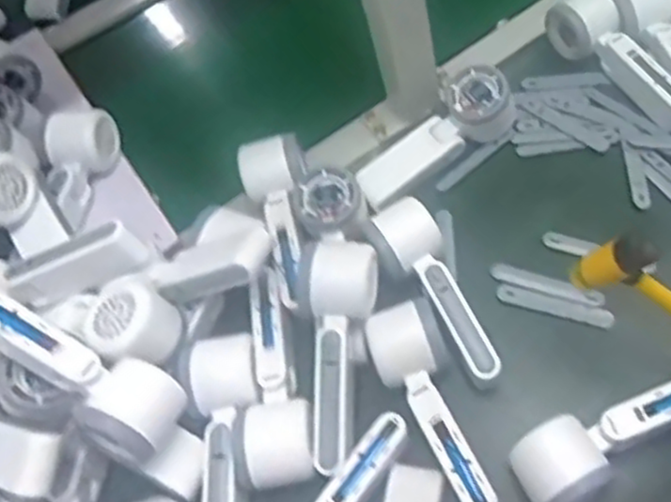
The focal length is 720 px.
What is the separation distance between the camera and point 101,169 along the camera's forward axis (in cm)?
68.2

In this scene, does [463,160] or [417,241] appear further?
[463,160]

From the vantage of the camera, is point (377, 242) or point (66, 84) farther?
point (66, 84)

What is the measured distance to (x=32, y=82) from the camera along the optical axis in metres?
0.756

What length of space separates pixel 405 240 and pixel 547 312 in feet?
0.428

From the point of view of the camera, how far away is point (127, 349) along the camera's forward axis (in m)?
0.541

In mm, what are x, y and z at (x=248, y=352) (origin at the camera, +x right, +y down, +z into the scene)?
(-65, 77, 575)

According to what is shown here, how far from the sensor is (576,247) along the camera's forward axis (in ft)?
1.943

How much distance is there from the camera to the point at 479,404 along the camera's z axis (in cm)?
56.8

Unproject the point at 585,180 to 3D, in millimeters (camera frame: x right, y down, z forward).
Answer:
(225, -63, 621)

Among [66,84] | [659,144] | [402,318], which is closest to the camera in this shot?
[402,318]

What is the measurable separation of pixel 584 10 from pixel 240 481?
519 millimetres

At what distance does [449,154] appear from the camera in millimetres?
638

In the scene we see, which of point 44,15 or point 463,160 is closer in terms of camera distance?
point 463,160

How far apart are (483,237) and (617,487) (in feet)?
0.725

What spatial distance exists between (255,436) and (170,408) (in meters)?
0.064

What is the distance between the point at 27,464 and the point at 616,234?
47.5 cm

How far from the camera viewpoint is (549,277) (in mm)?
589

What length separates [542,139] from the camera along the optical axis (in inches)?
25.47

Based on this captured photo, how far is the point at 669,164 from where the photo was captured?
61.2cm

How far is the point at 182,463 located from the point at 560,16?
513 mm

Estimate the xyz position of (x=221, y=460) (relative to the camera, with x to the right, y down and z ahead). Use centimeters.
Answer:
(-7.9, 14.7, 54.1)

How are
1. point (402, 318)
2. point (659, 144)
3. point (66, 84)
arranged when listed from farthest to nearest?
point (66, 84), point (659, 144), point (402, 318)
